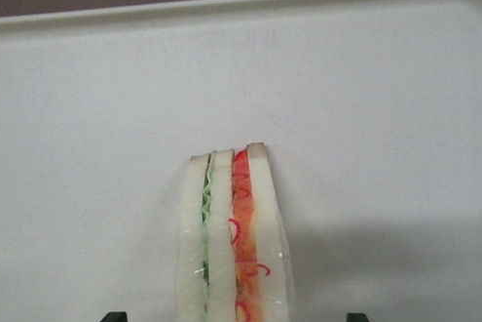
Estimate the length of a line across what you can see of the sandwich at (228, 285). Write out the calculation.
Real span ≈ 5.1 cm
Edges: (176, 285), (293, 285)
Apparent span = 293 − 176 = 117 px
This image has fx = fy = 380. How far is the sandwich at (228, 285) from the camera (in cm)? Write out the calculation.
Distance = focal length × real span / apparent span = 380 × 5.1 / 117 = 16.6 cm
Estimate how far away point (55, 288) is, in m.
0.235
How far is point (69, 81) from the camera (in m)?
0.225
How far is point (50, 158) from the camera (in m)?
0.228
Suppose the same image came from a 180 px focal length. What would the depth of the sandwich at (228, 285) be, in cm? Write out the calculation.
Distance = focal length × real span / apparent span = 180 × 5.1 / 117 = 7.8 cm
